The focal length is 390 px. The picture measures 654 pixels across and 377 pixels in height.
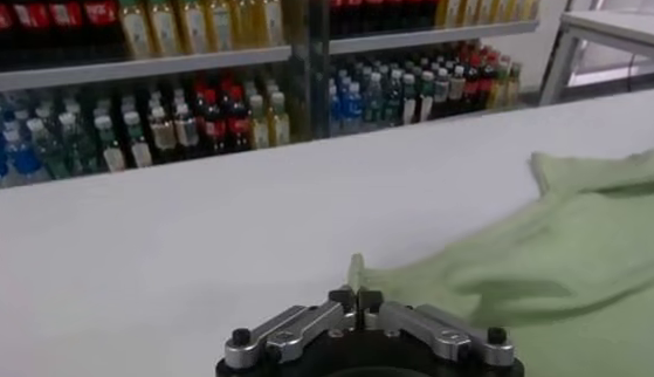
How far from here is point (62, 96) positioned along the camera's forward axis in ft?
3.795

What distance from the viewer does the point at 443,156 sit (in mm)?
500

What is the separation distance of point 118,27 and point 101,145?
0.337 meters

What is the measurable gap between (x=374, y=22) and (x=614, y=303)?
1.128 metres

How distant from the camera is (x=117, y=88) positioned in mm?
1226

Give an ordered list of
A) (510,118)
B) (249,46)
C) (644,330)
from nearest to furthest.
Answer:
(644,330) < (510,118) < (249,46)

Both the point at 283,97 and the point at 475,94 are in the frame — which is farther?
the point at 475,94

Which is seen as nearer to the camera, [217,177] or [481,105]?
[217,177]

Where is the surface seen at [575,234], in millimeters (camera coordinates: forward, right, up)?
(370, 243, -45)

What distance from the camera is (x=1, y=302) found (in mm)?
307

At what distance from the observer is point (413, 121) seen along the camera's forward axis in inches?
57.75

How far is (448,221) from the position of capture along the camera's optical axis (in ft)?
1.294

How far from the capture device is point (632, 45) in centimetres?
113.1

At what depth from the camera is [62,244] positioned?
0.362m

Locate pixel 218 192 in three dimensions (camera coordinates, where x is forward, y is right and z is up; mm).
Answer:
(430, -121, -5)

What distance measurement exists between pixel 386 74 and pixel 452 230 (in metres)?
1.102

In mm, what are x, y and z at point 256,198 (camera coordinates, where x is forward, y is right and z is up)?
(423, -76, -11)

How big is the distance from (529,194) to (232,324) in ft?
1.142

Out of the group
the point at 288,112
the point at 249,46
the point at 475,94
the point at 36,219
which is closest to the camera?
the point at 36,219

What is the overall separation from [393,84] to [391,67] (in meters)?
0.141

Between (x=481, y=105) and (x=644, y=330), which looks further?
(x=481, y=105)

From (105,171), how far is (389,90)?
0.944 meters

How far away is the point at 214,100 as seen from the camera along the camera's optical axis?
1.171 m
